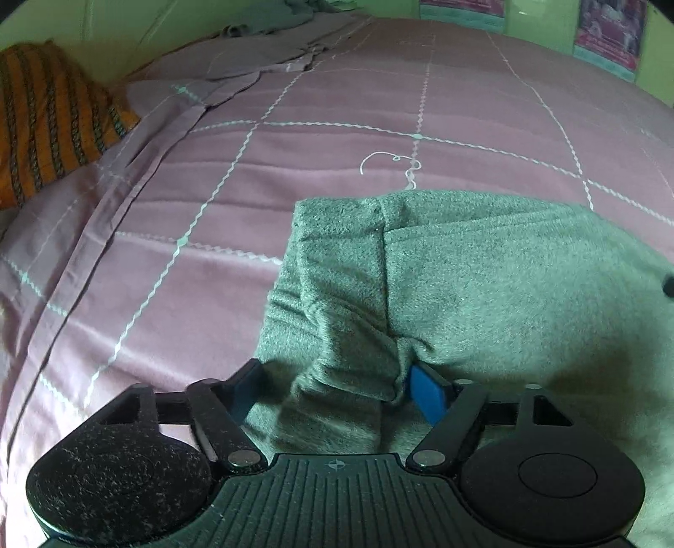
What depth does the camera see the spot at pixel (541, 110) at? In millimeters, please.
The camera is 297 mm from the spot at pixel (541, 110).
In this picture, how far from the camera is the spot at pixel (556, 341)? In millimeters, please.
Roughly 130 mm from the viewpoint.
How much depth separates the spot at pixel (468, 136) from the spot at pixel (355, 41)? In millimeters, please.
278 mm, approximately.
